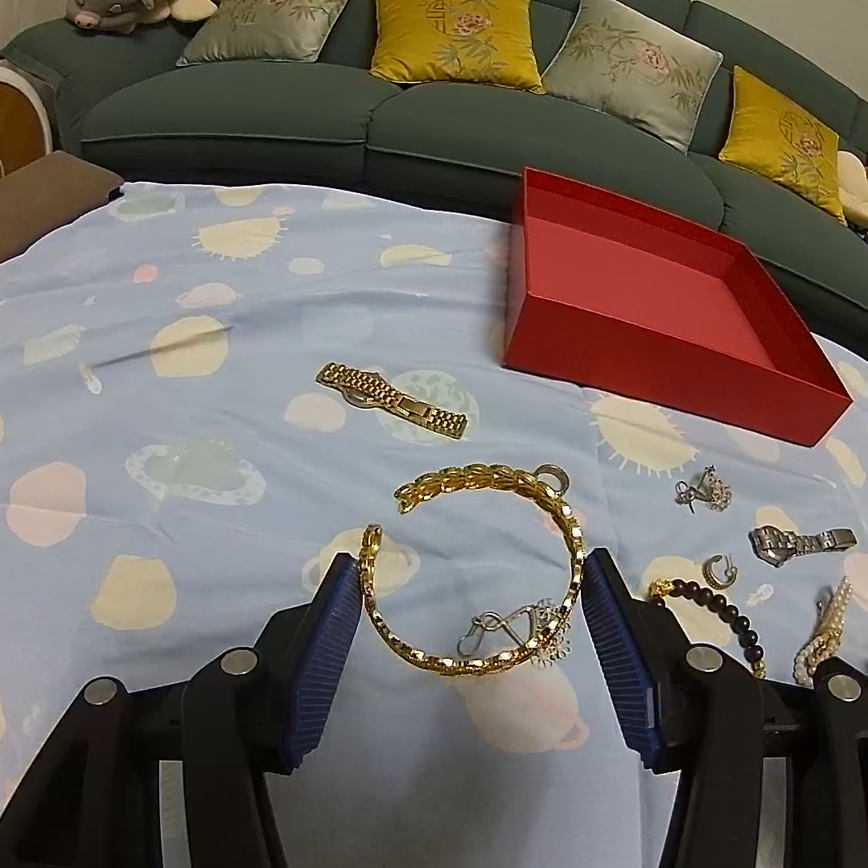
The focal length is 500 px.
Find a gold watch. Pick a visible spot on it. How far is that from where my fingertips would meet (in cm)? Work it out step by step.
Where the fingertips would meet: pixel (474, 570), depth ≈ 13.1 cm
Gold watch: pixel (392, 400), depth ≈ 24.1 cm
Ahead = object depth - fingertip depth = 24.1 - 13.1 = 11.0 cm
Right of the fingertips ≈ -4.0 cm
Down from the fingertips ≈ -5.5 cm
Distance = √(ahead² + right² + down²) = √(11.0² + (-4.0)² + (-5.5)²) = 12.9 cm
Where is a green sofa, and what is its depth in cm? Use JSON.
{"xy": [232, 118], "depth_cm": 71.6}
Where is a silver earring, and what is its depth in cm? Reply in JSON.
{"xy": [517, 629], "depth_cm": 17.8}
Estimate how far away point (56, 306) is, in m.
0.23
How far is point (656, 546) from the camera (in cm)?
21.7
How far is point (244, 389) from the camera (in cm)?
22.6
